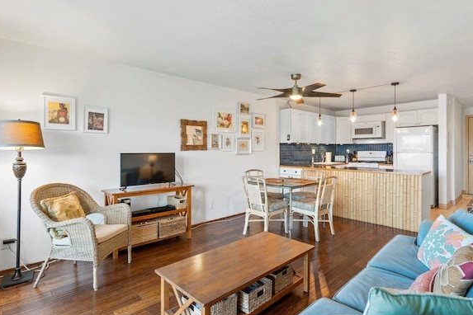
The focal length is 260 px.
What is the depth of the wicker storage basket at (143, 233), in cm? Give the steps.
Endpoints: (131, 232), (158, 232)
Actual size: about 33.7 cm
Apparent size = 158 - 131 = 27 px
Distance from the camera = focal length * actual size / apparent size = 260 * 33.7 / 27 = 324.5 cm
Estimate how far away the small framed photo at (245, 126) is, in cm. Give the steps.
Endpoints: (245, 117), (244, 136)
Actual size: about 38.4 cm
Apparent size = sqrt((245 - 244)^2 + (136 - 117)^2) = 19 px
Distance from the camera = focal length * actual size / apparent size = 260 * 38.4 / 19 = 525.5 cm
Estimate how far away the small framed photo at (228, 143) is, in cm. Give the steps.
Endpoints: (227, 133), (227, 151)
Actual size: about 32.5 cm
Apparent size = 151 - 133 = 18 px
Distance from the camera = focal length * actual size / apparent size = 260 * 32.5 / 18 = 469.4 cm
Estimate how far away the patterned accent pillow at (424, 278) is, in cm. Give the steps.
Endpoints: (409, 290), (439, 267)
Actual size: about 21.0 cm
Apparent size = sqrt((439 - 409)^2 + (290 - 267)^2) = 38 px
Distance from the camera = focal length * actual size / apparent size = 260 * 21.0 / 38 = 143.7 cm
